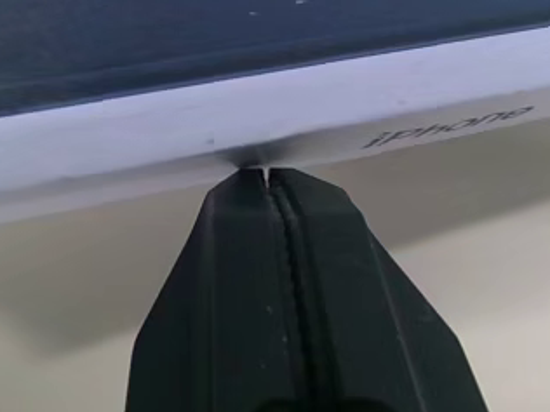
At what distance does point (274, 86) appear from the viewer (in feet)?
0.280

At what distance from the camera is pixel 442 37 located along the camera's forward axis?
0.095 metres

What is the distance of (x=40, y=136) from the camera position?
0.076m

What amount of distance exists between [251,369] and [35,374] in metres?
0.063

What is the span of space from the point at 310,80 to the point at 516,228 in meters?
0.074

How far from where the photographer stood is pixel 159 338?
0.220ft

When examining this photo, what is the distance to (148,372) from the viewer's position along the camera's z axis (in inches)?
2.53

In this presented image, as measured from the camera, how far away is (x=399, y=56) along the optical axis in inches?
3.56

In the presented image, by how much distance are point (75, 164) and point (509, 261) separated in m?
0.096

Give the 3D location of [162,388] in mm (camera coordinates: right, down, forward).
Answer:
(-10, 16, 63)

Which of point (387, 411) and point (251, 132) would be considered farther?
point (251, 132)

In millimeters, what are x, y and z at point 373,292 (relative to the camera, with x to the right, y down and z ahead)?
(10, 9, 71)

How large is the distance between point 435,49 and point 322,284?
0.039 metres

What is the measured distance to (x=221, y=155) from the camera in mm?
85

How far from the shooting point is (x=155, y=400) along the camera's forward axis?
6.2 cm

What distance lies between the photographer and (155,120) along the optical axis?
0.263 ft

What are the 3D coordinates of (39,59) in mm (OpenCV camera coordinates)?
(-28, -17, 78)

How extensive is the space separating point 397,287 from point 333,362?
0.56 inches
